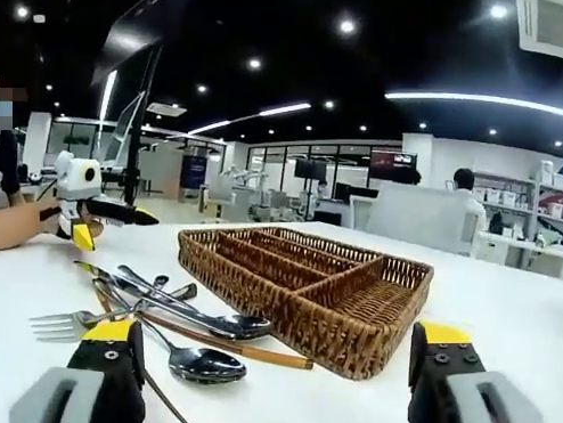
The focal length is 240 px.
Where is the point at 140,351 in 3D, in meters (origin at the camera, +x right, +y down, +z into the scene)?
(-0.067, 0.067, 0.087)

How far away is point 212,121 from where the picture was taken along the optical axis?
16.422 feet

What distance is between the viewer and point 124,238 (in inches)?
17.42

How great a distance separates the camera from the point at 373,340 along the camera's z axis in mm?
148

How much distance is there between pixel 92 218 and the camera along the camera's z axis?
306 millimetres

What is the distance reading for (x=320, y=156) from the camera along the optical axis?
5.34 meters

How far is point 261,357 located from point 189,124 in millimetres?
5717

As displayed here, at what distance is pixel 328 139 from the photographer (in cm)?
527.7

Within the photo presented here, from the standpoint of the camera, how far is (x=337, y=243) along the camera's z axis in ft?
1.47

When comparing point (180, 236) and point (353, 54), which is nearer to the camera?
point (180, 236)

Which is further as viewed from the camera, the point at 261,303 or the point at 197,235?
the point at 197,235

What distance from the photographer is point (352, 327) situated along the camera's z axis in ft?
0.52

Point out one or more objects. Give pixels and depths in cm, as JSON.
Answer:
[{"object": "brown wicker tray", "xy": [320, 294], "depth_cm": 24.3}]

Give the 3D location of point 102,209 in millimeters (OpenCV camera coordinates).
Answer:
(-290, -6, 312)

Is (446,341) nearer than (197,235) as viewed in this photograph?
Yes

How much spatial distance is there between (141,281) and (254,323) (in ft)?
0.46

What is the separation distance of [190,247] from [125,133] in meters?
0.49

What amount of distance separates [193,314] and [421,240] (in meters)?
0.95
